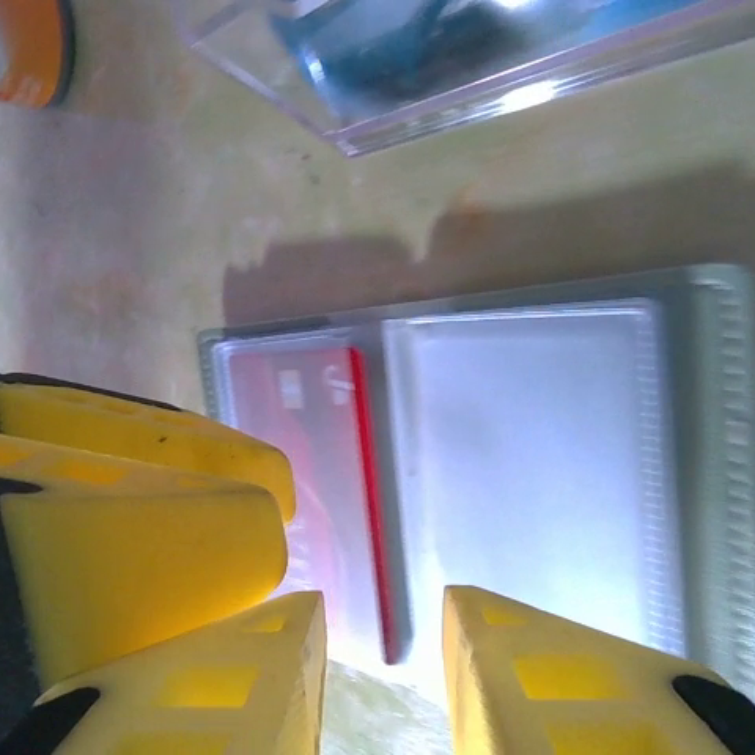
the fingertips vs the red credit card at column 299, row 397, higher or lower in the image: lower
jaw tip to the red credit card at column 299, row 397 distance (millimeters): 85
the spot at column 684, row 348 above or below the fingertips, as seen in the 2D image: above
